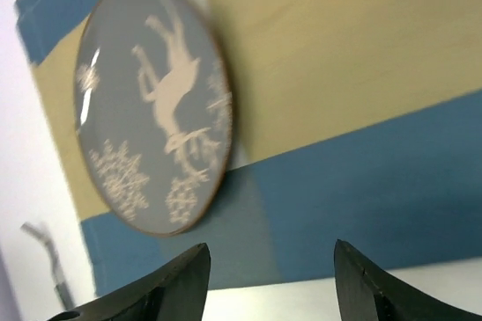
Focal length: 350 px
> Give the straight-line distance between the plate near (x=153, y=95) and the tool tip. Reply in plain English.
About 22.2 cm from the plate.
